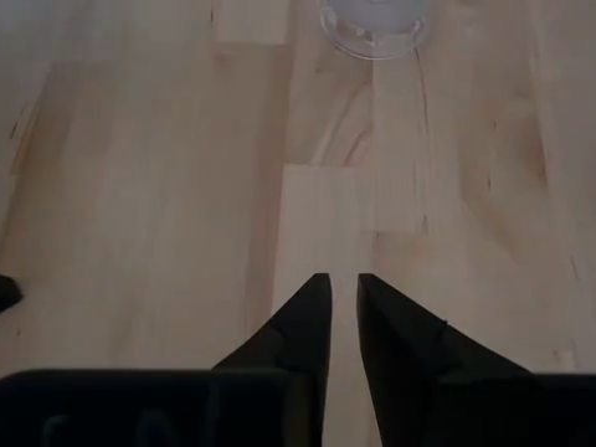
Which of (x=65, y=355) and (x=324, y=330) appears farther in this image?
(x=65, y=355)

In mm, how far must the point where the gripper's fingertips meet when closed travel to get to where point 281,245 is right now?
89

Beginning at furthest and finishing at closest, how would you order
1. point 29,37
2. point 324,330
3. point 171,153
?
point 29,37, point 171,153, point 324,330

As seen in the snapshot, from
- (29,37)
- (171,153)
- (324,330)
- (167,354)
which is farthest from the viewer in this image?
(29,37)

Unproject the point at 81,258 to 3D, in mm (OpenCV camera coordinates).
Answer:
(-103, 17, 195)

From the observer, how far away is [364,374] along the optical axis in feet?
0.569

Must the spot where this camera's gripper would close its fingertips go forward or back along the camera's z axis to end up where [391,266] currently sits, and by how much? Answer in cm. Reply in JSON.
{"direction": "forward", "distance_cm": 8.1}

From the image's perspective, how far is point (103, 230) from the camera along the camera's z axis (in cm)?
19.9

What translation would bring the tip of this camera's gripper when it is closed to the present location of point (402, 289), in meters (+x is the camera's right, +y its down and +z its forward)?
(0.035, 0.011, 0.077)

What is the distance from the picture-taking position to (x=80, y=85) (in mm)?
228

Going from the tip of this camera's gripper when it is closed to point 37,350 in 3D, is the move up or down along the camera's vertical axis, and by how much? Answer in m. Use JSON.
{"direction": "down", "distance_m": 0.036}

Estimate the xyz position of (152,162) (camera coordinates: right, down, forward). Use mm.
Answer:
(-75, -32, 211)

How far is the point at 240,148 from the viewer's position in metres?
0.212

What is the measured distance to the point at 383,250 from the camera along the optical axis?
0.630 feet

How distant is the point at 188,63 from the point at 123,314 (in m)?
0.142

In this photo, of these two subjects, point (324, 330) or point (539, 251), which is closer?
point (324, 330)

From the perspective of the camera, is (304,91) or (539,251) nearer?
(539,251)

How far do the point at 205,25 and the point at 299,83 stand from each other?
71 millimetres

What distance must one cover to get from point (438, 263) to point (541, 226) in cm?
5.7

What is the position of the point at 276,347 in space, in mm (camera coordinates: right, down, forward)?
(-3, 20, 66)

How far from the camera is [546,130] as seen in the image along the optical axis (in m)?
0.212

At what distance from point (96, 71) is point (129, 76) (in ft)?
0.066

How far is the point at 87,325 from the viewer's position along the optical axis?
0.184 metres

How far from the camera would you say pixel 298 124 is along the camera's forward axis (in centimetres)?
21.7

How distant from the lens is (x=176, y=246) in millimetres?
195

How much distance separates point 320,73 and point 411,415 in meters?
0.200

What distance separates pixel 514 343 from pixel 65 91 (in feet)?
0.870
